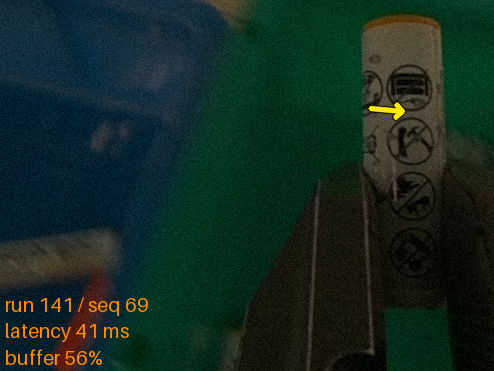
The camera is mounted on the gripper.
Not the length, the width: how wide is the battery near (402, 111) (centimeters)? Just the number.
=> 1.3
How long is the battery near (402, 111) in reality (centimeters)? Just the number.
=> 4.4
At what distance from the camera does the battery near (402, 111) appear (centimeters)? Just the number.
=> 8.9
